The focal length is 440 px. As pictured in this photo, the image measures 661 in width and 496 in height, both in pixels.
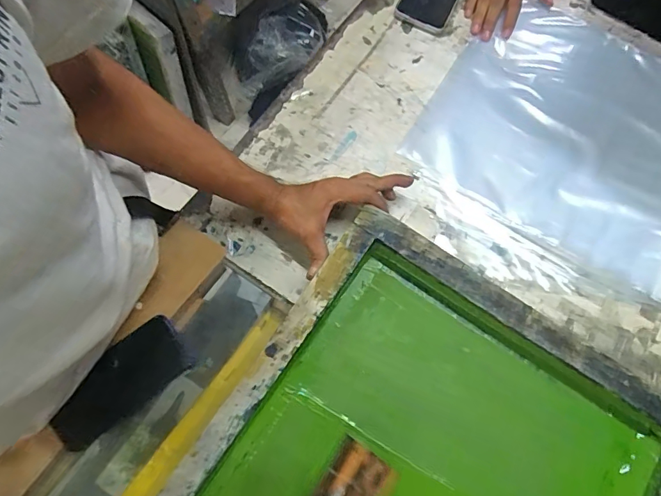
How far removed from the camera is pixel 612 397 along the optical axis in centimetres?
49.1

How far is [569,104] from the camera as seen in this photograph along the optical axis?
23.78 inches

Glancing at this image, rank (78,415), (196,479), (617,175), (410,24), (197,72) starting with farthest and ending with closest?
(197,72) → (410,24) → (617,175) → (78,415) → (196,479)

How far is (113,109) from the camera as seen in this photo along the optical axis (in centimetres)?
43.2

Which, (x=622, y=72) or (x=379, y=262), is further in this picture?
(x=622, y=72)

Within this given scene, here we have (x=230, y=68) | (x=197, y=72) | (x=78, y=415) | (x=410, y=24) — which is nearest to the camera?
(x=78, y=415)

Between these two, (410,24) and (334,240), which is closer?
(334,240)

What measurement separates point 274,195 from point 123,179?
0.526ft

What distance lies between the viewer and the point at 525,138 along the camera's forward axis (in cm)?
59.1

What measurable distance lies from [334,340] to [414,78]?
0.386 m

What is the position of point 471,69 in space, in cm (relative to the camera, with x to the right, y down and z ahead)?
(20.6, -25.8, 62.4)

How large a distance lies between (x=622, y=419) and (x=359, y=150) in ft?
1.504

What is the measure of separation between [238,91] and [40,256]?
129.3 centimetres

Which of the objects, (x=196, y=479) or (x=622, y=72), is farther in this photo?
(x=622, y=72)

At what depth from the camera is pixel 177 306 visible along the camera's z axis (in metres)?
0.542

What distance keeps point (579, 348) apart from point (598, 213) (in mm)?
196

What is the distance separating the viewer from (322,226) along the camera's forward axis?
0.514m

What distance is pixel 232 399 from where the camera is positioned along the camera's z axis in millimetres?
464

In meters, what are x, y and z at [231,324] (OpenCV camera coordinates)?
(-0.178, 0.140, 0.826)

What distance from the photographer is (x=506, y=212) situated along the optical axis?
1.866 feet

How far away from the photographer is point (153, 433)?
784mm

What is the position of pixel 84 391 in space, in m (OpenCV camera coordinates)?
(-0.261, 0.153, 0.497)

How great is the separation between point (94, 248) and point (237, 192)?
0.587 ft
